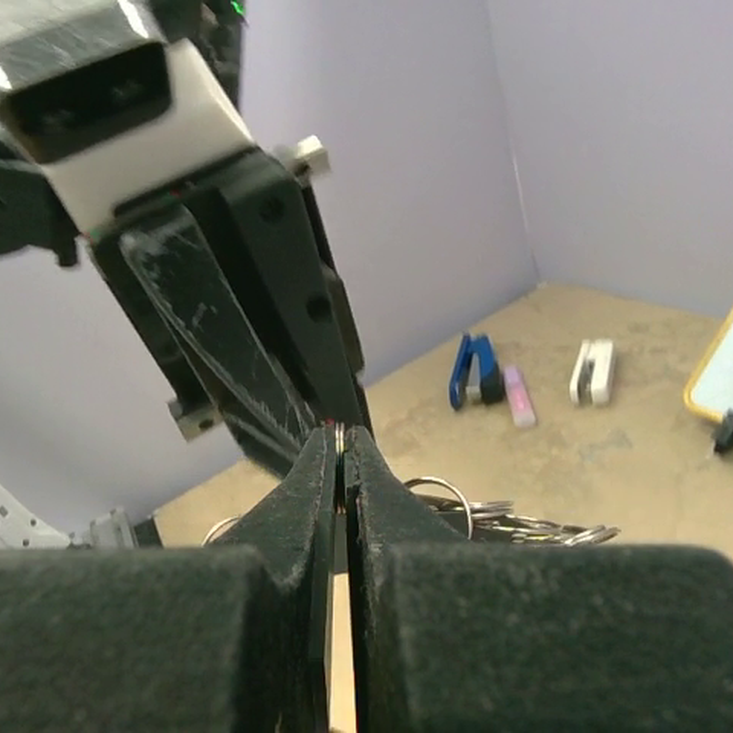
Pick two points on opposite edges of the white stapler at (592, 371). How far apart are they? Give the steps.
Actual size ≈ 4.2 cm
Endpoints: (573, 370), (612, 373)
Size in the image = √((612 - 573)² + (373 - 370)²) = 39 px
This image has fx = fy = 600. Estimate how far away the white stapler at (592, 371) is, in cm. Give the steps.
Depth = focal length × actual size / size in the image = 600 × 4.2 / 39 = 64.6 cm
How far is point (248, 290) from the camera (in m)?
0.184
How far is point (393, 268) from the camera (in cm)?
87.7
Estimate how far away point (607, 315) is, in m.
0.825
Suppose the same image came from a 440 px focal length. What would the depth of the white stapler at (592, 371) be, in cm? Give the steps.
Depth = focal length × actual size / size in the image = 440 × 4.2 / 39 = 47.4 cm
